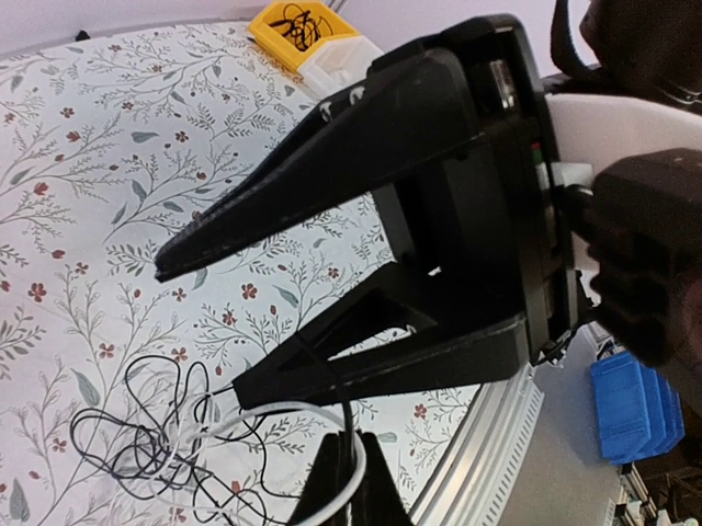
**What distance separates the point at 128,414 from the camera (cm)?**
23.8 cm

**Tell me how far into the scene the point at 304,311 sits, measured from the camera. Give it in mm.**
373 mm

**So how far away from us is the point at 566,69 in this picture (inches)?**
4.6 in

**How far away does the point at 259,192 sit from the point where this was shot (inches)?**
2.9 in

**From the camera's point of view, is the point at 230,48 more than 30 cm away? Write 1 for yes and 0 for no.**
1

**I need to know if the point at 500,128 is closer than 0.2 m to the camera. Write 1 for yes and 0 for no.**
1

